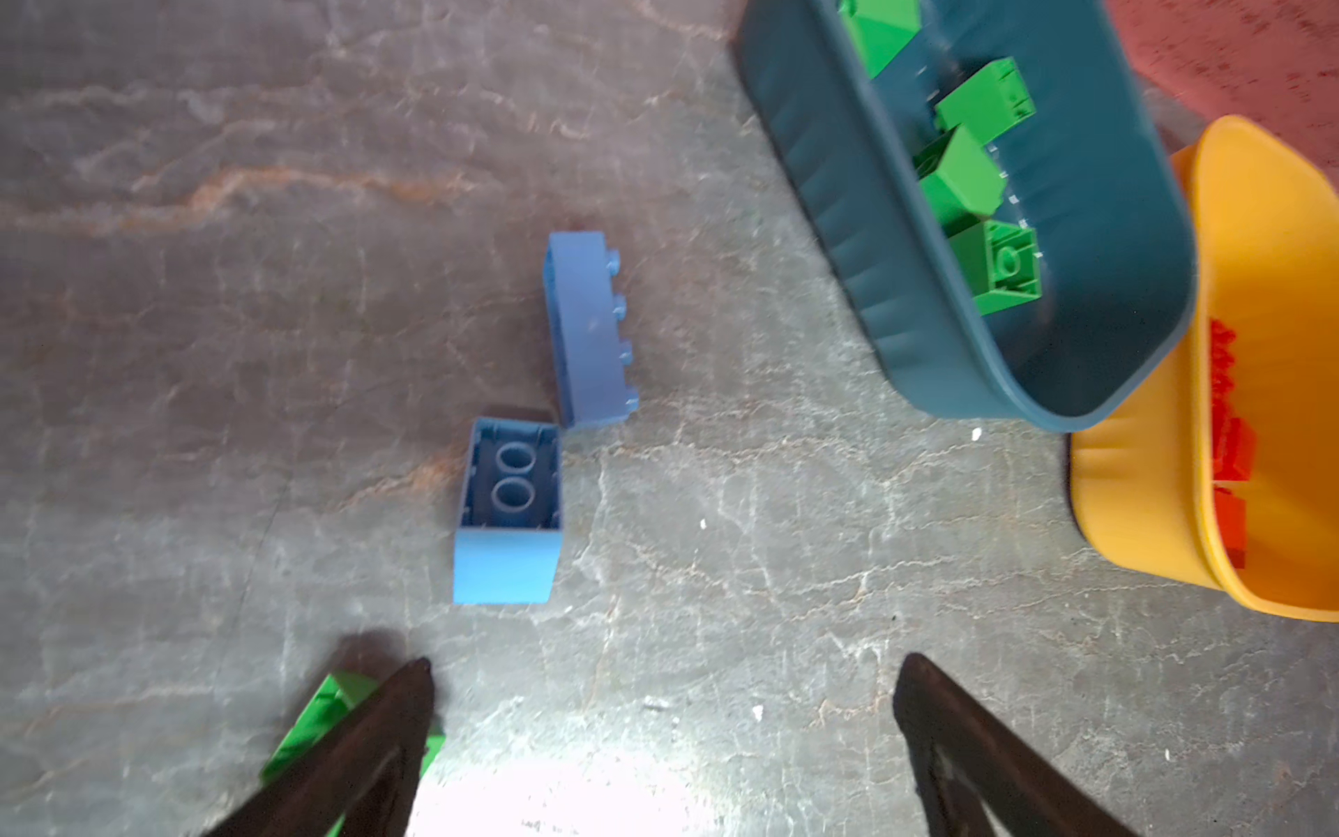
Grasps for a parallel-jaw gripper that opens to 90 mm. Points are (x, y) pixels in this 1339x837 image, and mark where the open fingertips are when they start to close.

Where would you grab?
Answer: [[524, 349], [642, 340]]

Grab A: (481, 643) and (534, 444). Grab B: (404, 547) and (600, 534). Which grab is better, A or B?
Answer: B

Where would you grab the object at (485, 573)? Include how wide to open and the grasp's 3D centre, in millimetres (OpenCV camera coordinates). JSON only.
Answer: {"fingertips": [[428, 504], [585, 511]], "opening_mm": 54, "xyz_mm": [-56, 31, 171]}

